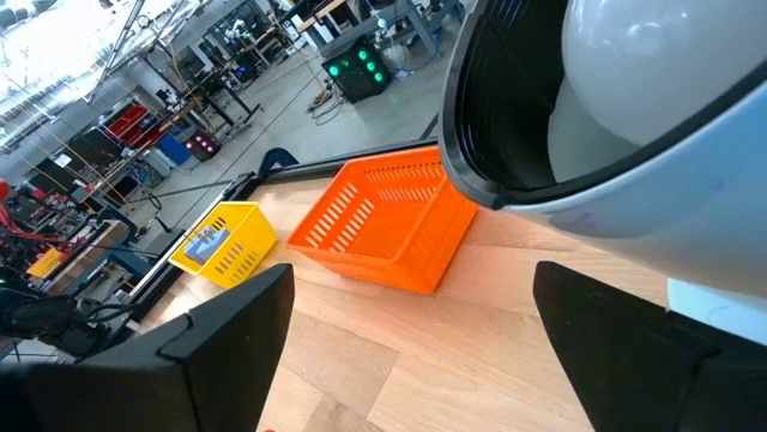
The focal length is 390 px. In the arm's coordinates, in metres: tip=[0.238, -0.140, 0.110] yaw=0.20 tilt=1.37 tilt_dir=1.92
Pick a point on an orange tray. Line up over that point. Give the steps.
Orange tray: pixel (381, 228)
Where the gripper would land: below the picture
Gap right in the picture ≈ -0.097 m
Gap up in the picture ≈ 0.222 m
Picture right, in the arm's axes = (cos(yaw), sin(yaw)) = (cos(0.20), sin(0.20)) = (0.980, 0.199)
Picture up, in the arm's axes = (-sin(yaw), cos(yaw)) = (-0.199, 0.980)
Move = gap right · picture right + gap up · picture up = -0.097 · (0.980, 0.199) + 0.222 · (-0.199, 0.980) = (-0.139, 0.198) m
Target = tip + move = (0.238, -0.140) + (-0.139, 0.198) = (0.099, 0.058) m
Distance to move = √((-0.139)² + 0.198²) = 0.242 m
Lined up already (within 0.02 m)? 0.242 ≥ 0.02, so no
